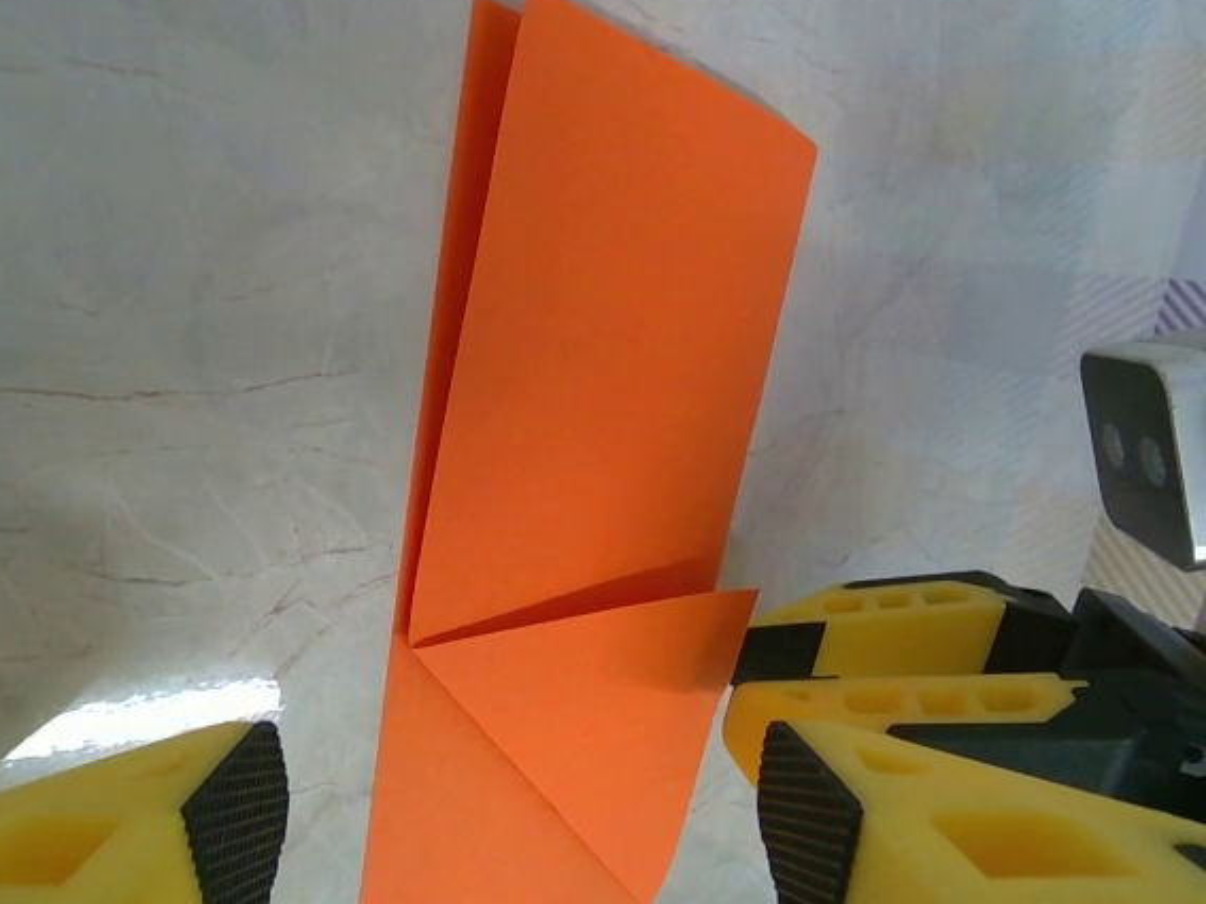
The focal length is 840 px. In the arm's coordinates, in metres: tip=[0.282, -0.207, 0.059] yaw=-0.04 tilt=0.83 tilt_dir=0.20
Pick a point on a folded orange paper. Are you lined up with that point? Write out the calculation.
Folded orange paper: pixel (611, 360)
Spot straight below the gripper: (308, 638)
Gap right in the image: about 0.066 m
Gap up in the image: about 0.033 m
Image right, in the arm's axes = (cos(yaw), sin(yaw)) = (cos(-0.04), sin(-0.04)) = (0.999, -0.040)
Image up, in the arm's axes = (-sin(yaw), cos(yaw)) = (0.040, 0.999)
Move = gap right * image right + gap up * image up = 0.066 * (0.999, -0.040) + 0.033 * (0.040, 0.999) = (0.067, 0.030) m
New position = tip + move = (0.282, -0.207) + (0.067, 0.030) = (0.349, -0.177) m
Length of the move = sqrt(0.067^2 + 0.030^2) = 0.073 m
Lined up (within 0.02 m)? 0.073 >= 0.02, so no
